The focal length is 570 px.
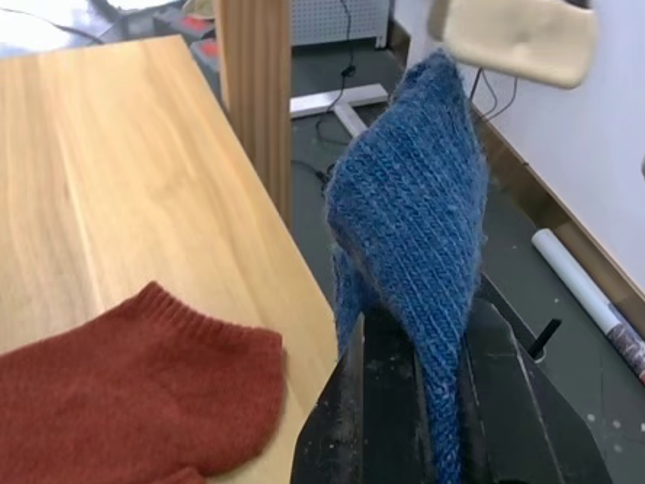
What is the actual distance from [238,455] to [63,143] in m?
0.247

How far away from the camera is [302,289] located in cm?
29.1

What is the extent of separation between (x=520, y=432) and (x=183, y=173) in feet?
1.061

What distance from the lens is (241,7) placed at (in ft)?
1.294

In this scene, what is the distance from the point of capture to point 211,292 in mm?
289

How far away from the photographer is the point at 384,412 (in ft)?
0.201

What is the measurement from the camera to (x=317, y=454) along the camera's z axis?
2.41 inches

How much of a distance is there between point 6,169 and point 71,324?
13.5cm

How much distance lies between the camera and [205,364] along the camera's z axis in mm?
253

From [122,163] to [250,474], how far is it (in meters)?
0.218

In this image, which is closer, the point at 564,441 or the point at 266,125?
the point at 564,441

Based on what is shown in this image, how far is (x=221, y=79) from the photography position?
1.425 ft

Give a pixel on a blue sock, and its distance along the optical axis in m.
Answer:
(408,192), 0.077 m

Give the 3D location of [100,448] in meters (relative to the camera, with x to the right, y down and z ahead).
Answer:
(-0.086, 0.080, 0.226)

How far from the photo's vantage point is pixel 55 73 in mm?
433

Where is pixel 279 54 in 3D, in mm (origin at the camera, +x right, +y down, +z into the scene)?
(-31, -140, 428)

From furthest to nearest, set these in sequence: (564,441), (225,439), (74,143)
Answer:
(74,143)
(225,439)
(564,441)

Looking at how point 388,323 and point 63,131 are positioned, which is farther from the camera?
point 63,131
